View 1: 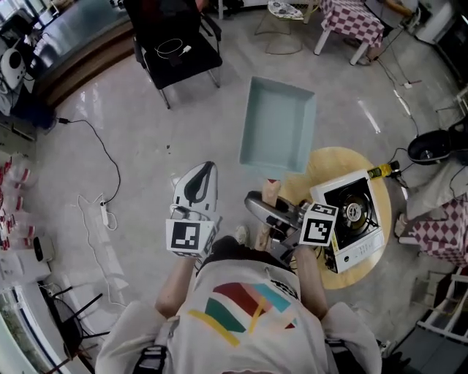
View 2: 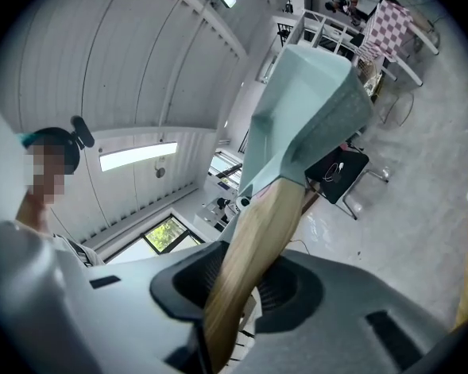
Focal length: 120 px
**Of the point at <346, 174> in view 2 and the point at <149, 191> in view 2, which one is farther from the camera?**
point at <149, 191> in view 2

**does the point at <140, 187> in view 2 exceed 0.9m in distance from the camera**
Yes.

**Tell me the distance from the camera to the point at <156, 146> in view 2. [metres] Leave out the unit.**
1.55

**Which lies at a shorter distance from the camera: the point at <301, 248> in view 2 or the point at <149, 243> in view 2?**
point at <301, 248> in view 2

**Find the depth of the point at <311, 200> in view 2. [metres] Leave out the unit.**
1.99

